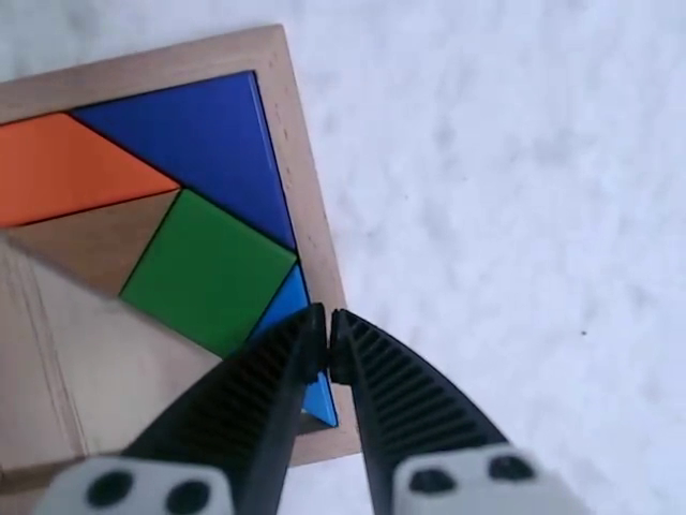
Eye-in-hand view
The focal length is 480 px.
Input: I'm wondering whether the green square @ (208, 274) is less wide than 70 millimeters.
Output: yep
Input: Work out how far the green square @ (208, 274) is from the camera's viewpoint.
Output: about 137 millimeters
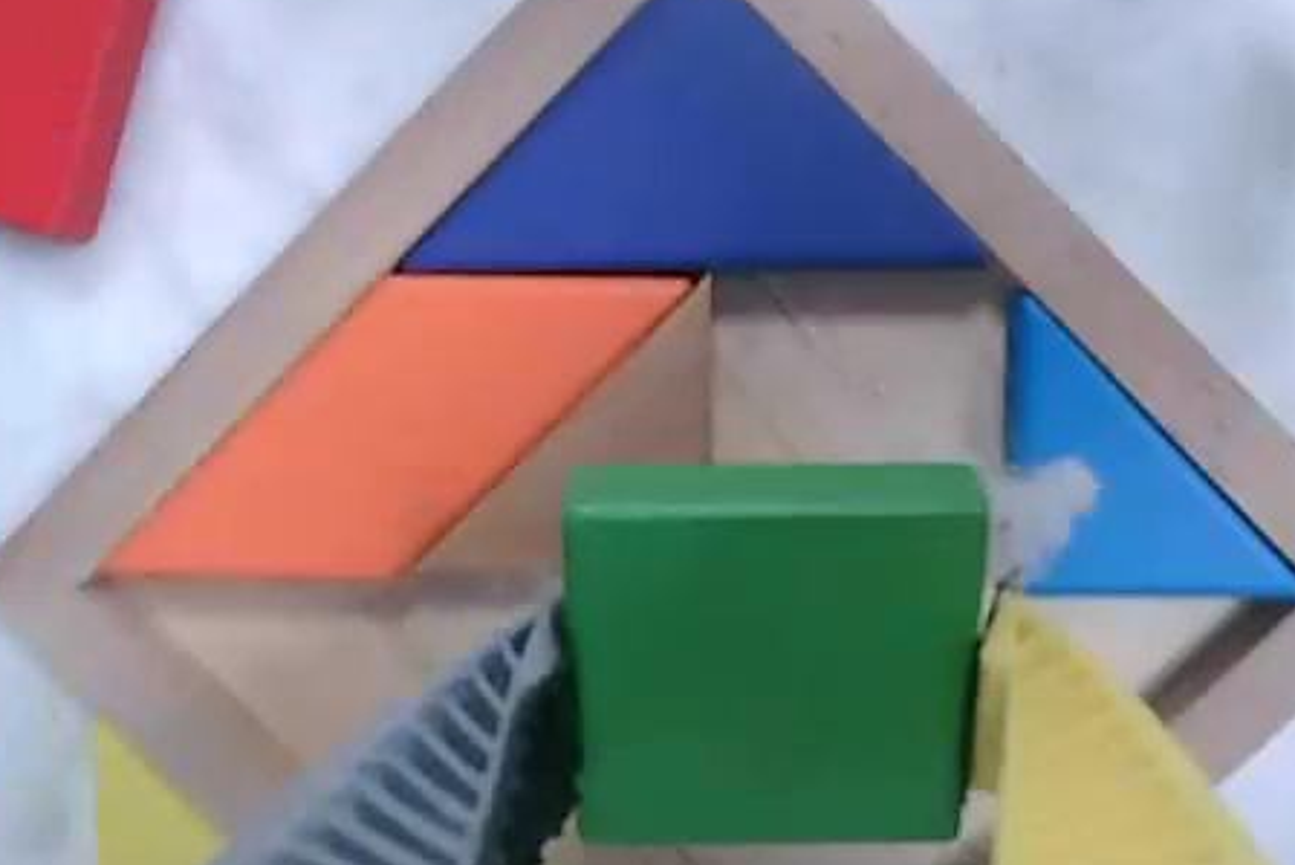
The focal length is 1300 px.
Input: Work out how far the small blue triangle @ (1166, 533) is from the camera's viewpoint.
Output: about 155 millimeters
